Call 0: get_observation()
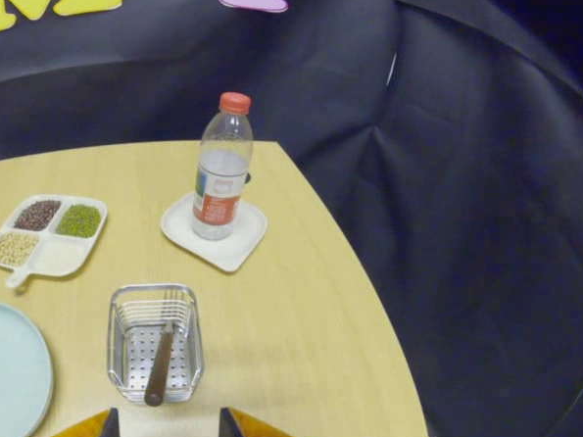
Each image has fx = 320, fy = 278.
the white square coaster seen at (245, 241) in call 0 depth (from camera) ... 44.0 centimeters.
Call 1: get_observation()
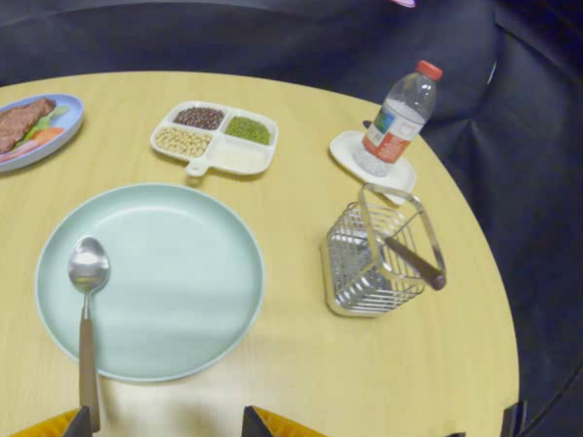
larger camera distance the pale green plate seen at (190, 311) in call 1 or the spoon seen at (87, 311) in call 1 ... The pale green plate.
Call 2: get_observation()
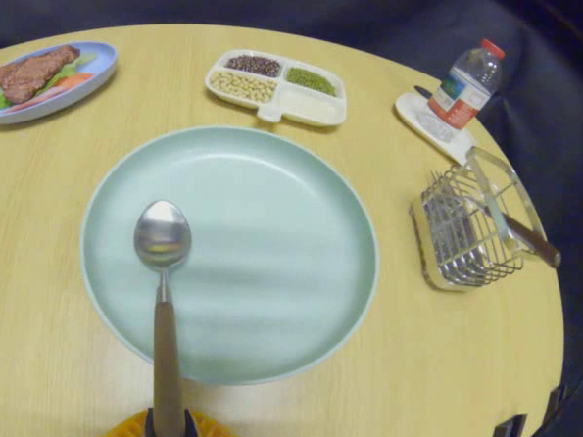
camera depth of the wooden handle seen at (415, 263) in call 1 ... 24.3 centimeters.
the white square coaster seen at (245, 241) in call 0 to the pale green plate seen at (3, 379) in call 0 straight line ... 37.0 centimeters.
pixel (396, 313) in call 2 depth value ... 23.2 centimeters.
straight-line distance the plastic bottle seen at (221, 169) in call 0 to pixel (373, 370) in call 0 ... 31.9 centimeters.
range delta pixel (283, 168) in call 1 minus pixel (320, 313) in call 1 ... 13.8 centimeters.
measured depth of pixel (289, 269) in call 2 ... 22.0 centimeters.
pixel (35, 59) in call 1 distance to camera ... 47.1 centimeters.
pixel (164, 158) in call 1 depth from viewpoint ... 38.2 centimeters.
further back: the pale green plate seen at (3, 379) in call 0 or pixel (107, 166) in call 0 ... Pixel (107, 166) in call 0.
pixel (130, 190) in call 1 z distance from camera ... 29.0 centimeters.
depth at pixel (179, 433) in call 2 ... 9.0 centimeters.
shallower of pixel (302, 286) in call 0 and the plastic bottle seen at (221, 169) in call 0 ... The plastic bottle seen at (221, 169) in call 0.
